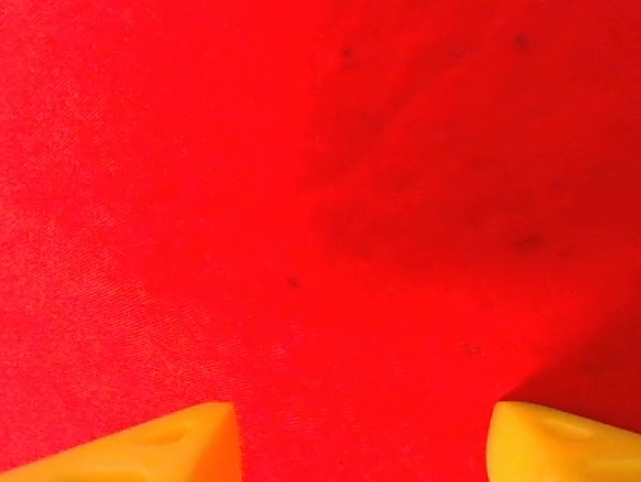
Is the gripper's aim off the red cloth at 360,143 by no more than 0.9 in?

No

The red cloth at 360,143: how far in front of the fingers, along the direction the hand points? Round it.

0.02 m

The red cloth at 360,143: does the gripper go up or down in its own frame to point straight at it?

Up

